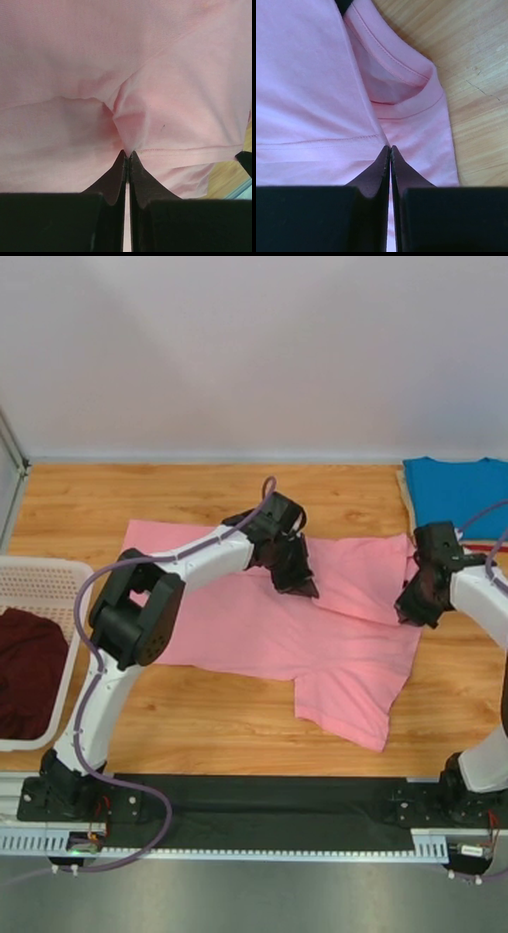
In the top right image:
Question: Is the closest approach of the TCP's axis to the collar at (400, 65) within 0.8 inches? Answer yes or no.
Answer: no

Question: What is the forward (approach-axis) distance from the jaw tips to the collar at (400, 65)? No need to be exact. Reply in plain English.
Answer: Ignoring sideways offset, the collar at (400, 65) is ahead of the fingertips along the gripper's pointing direction by 2 inches.

